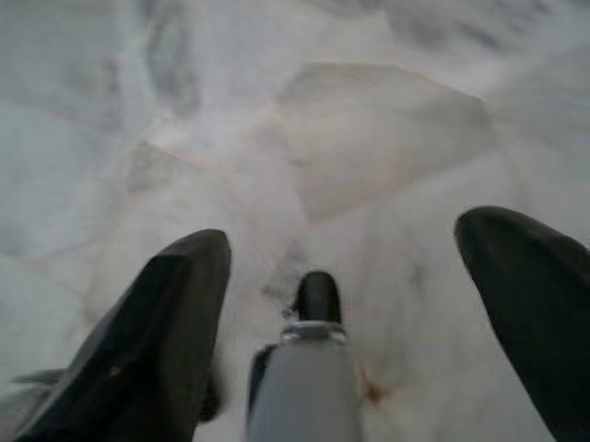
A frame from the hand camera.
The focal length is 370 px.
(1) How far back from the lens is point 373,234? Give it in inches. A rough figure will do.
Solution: 25 in
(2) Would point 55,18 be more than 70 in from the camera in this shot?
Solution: no
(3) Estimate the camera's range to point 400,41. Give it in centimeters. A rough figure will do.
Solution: 62 cm
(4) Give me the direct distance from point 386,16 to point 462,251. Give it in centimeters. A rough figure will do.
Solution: 63 cm
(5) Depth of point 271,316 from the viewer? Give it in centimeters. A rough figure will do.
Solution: 64 cm
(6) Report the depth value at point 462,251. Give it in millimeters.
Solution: 101 mm
